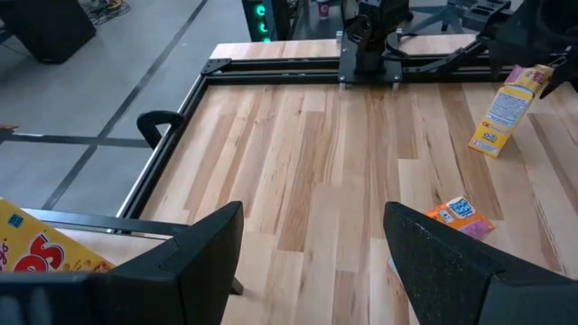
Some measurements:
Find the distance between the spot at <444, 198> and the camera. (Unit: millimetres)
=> 426 millimetres.
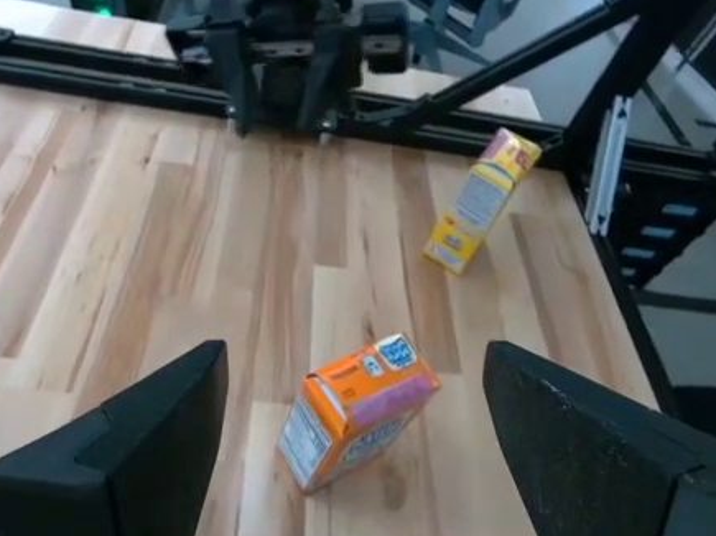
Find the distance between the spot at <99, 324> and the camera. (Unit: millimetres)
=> 414 millimetres.
